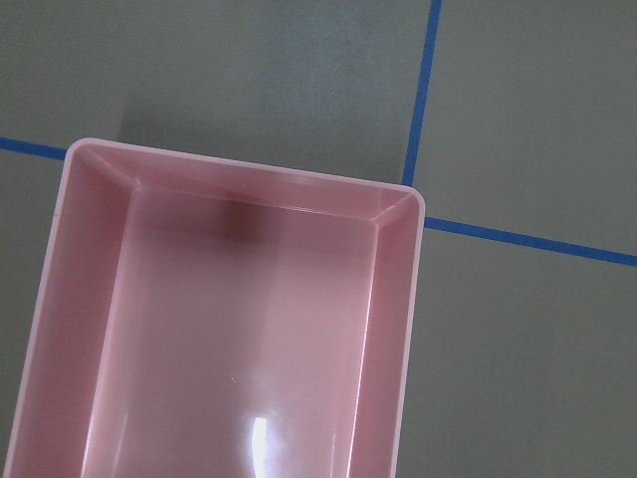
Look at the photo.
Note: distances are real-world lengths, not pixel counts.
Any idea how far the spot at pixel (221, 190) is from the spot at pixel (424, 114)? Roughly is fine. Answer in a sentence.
The distance of the spot at pixel (221, 190) from the spot at pixel (424, 114) is about 8in.

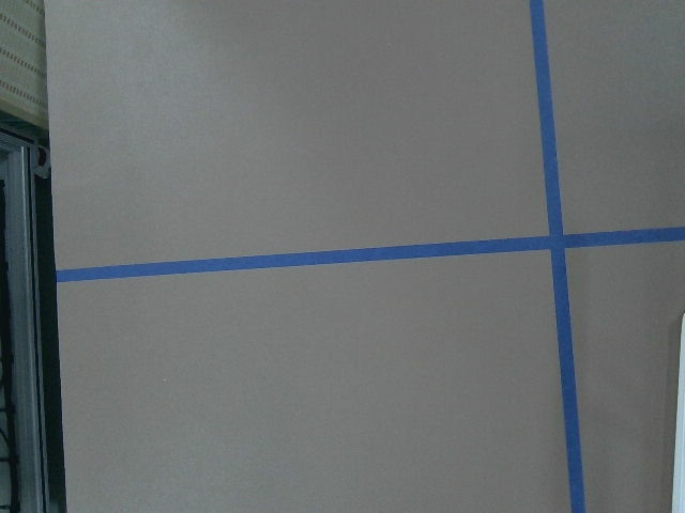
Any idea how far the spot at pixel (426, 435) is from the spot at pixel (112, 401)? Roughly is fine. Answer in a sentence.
The distance of the spot at pixel (426, 435) from the spot at pixel (112, 401) is about 10in.

